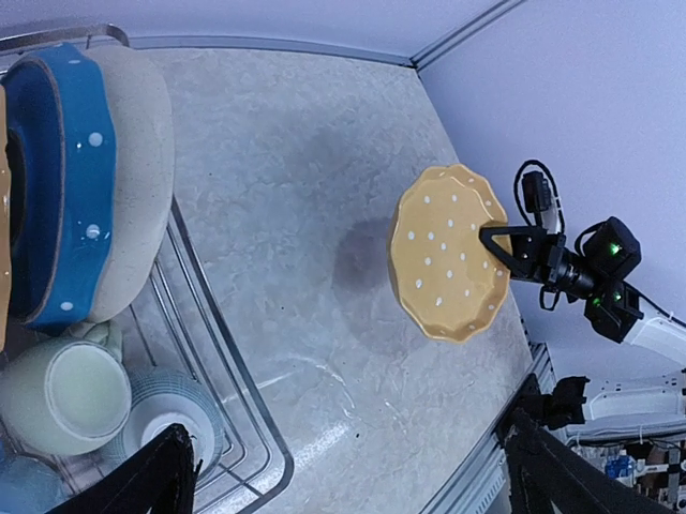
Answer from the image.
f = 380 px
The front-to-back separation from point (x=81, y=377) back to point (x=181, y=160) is 8 in.
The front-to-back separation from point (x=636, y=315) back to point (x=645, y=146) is 6 in.
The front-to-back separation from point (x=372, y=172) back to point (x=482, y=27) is 5 in.
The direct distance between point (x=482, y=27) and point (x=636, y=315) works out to 25 in.
